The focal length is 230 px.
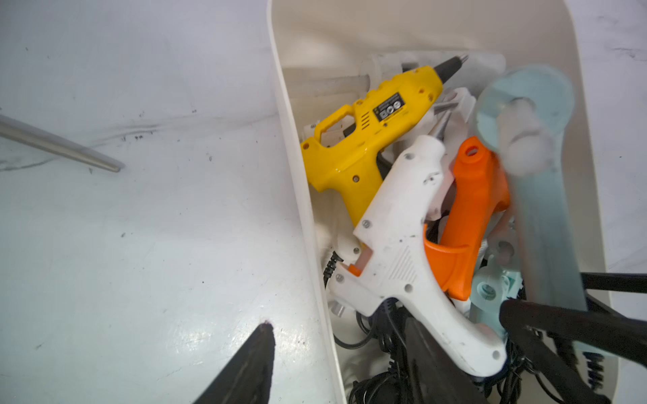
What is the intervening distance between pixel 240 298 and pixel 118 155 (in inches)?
4.95

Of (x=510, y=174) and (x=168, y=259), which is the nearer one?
(x=510, y=174)

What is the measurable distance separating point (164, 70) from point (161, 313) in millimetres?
162

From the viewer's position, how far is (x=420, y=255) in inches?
4.72

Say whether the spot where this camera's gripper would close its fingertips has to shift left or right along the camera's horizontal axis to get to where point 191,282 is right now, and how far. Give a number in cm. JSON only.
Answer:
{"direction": "left", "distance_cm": 10.4}

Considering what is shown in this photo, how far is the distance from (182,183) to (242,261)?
7.0 cm

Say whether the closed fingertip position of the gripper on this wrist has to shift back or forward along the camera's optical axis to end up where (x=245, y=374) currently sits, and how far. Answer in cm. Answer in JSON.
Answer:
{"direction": "back", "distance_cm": 2.6}

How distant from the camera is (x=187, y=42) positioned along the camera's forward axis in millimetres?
165

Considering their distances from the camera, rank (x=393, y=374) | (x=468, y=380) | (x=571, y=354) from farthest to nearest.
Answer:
(x=393, y=374), (x=571, y=354), (x=468, y=380)

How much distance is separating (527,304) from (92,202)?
0.870 ft

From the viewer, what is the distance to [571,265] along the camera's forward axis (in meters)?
0.12

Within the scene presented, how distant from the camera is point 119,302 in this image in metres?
0.15

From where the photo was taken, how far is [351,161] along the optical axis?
0.15m

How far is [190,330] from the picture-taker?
16.6 centimetres

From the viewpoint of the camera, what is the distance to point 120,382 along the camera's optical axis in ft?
0.50

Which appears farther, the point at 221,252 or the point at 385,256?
the point at 221,252

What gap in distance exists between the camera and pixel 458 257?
141mm

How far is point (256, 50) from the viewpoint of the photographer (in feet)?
0.59

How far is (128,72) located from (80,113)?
0.125 feet

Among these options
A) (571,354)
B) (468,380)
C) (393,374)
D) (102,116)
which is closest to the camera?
(468,380)

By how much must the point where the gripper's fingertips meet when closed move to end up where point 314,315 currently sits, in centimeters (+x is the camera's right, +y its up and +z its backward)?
(-1.6, -4.1, -10.0)

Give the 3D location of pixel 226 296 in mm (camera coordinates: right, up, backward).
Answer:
(-81, -68, -174)

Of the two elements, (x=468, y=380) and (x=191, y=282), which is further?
(x=191, y=282)

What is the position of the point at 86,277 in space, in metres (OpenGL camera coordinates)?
(-0.161, -0.046, -0.148)

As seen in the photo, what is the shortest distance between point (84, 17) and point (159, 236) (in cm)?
14.0

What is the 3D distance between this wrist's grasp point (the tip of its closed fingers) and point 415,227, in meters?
0.06

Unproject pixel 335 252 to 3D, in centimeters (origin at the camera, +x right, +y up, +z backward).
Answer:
(0.2, -4.1, -19.7)
